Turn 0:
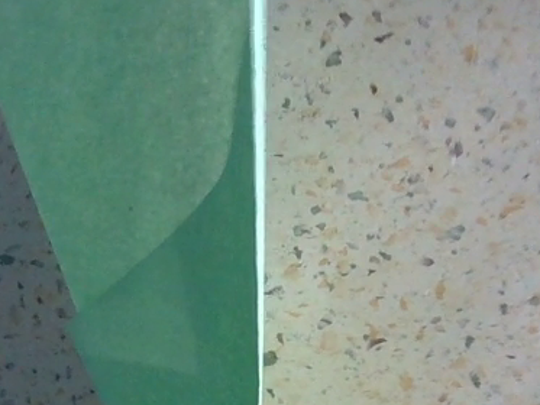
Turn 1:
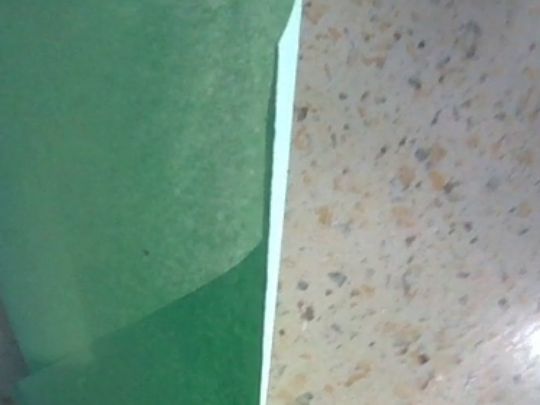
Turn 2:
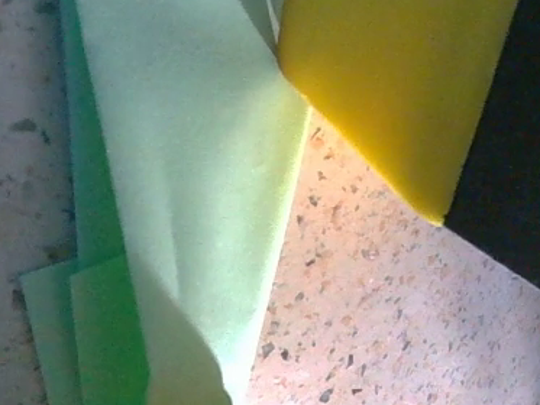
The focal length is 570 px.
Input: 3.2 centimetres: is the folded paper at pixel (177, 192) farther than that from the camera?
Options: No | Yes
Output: Yes
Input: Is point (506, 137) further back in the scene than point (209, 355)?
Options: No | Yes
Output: No
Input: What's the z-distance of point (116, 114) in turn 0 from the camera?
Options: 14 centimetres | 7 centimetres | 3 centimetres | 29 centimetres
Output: 14 centimetres
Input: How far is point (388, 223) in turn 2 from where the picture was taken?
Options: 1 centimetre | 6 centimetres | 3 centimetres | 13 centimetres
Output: 13 centimetres
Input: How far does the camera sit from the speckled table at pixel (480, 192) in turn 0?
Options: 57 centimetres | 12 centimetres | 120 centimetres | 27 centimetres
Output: 12 centimetres
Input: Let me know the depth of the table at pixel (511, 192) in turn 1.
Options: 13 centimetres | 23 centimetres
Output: 13 centimetres
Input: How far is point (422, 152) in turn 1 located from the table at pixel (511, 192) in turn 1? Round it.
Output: 2 centimetres
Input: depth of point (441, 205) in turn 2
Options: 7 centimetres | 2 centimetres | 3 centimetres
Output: 7 centimetres
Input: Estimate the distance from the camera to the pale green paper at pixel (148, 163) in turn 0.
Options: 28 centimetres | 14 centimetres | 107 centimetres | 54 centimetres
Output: 14 centimetres
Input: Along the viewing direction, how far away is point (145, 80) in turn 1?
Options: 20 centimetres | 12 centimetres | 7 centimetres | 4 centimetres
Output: 12 centimetres
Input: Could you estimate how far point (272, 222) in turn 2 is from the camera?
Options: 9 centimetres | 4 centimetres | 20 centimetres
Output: 9 centimetres
